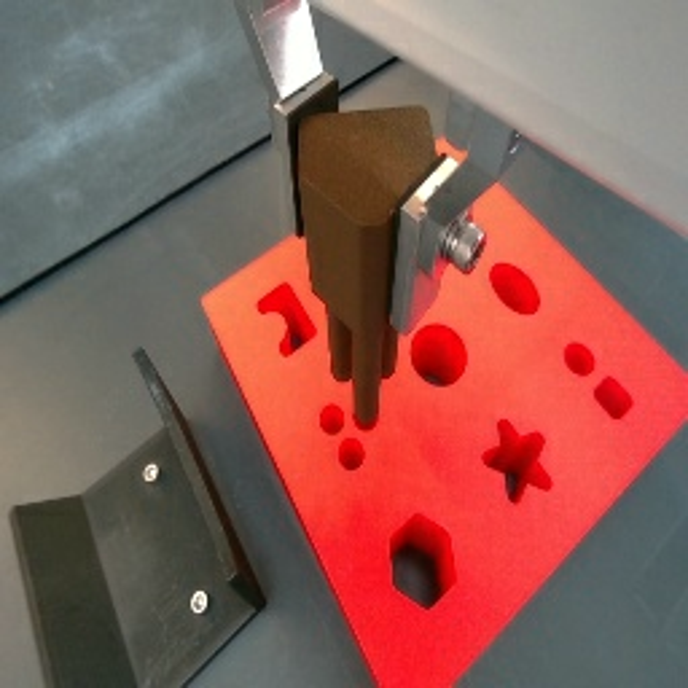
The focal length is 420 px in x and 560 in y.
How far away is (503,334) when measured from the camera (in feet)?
0.88

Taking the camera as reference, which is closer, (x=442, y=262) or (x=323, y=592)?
(x=442, y=262)

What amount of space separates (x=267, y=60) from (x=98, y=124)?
1.071 feet

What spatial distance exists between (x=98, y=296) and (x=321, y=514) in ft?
0.84

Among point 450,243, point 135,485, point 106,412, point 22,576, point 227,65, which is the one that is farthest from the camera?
point 227,65

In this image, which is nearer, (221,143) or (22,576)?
(22,576)

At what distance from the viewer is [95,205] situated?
0.37 m

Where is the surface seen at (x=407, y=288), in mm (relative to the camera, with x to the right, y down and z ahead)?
(21, -12, 123)

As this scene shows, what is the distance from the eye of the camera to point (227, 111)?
1.347ft

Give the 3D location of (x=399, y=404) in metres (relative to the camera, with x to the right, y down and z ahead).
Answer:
(0.037, 0.027, 0.250)

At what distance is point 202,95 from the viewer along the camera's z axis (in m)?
0.40

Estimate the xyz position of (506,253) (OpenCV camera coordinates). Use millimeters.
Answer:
(120, -47, 294)

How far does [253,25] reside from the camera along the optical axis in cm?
11.9

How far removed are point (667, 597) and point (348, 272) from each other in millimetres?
260

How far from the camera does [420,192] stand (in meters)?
0.11

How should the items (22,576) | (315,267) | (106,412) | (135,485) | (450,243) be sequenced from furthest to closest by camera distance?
(106,412), (135,485), (22,576), (315,267), (450,243)

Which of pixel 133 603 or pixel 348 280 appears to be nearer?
pixel 348 280

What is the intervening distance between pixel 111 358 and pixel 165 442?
83 millimetres

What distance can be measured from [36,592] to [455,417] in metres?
0.24

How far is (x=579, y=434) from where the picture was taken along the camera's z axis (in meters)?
0.24

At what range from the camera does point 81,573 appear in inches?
9.79

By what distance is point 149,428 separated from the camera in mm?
304

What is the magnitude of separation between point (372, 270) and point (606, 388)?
210mm
